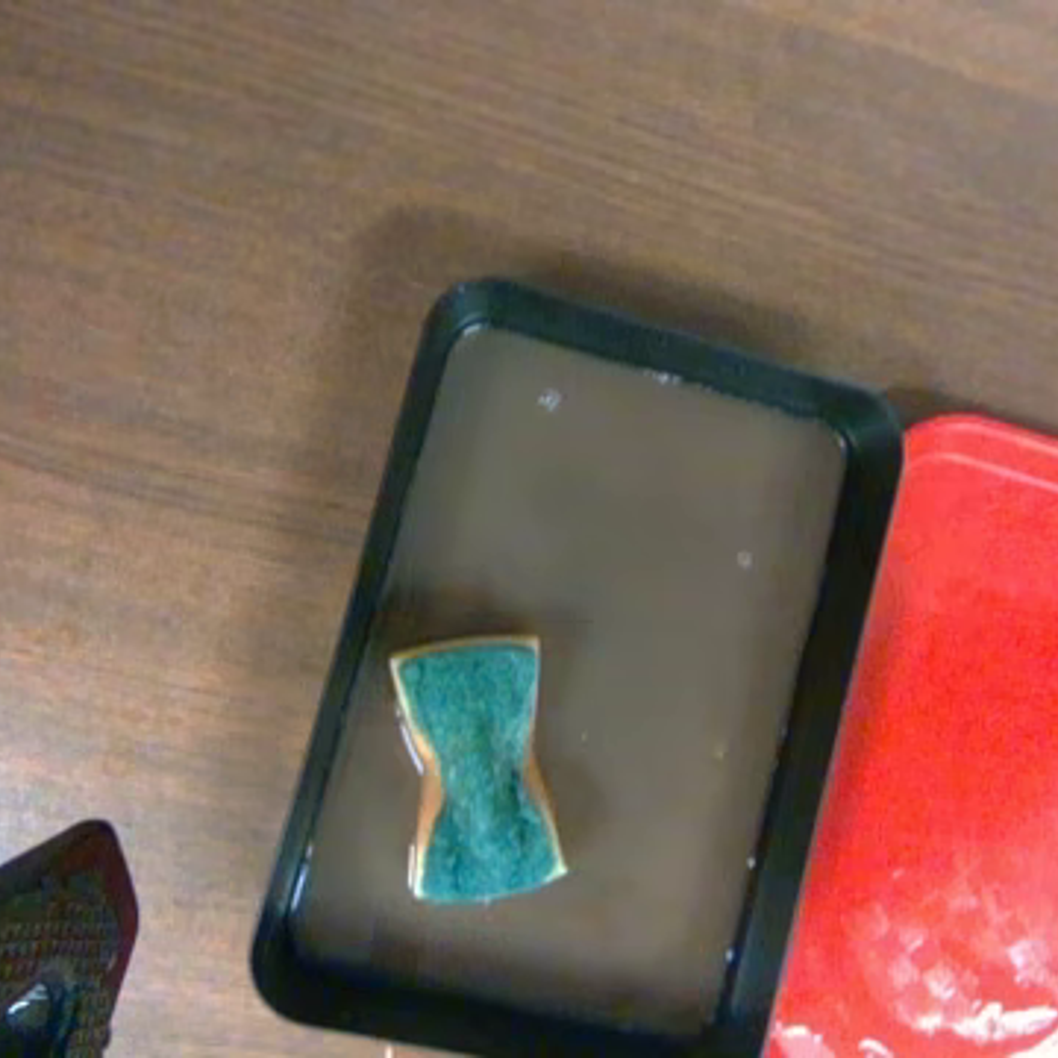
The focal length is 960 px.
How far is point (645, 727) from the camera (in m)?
0.38
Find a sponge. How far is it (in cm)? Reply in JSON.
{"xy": [483, 856], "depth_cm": 34.5}
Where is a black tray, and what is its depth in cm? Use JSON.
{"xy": [327, 997], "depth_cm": 33.9}
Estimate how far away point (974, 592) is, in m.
0.41
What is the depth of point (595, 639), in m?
0.38
